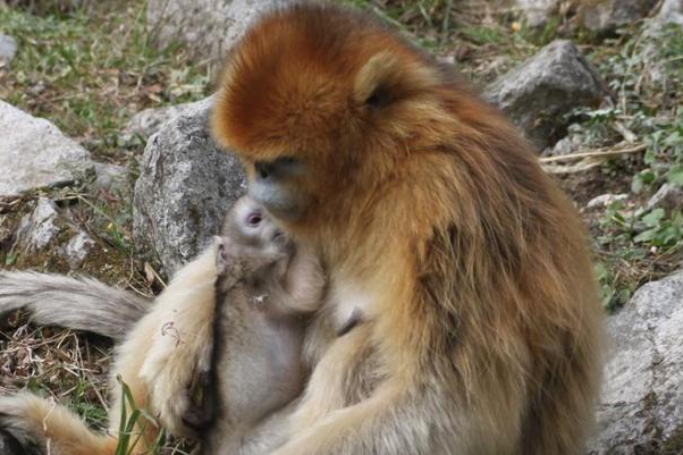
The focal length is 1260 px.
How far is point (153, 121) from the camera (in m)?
7.38
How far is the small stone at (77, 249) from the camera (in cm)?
621.5
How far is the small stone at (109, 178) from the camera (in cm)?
667.2
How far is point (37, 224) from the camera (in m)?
6.29
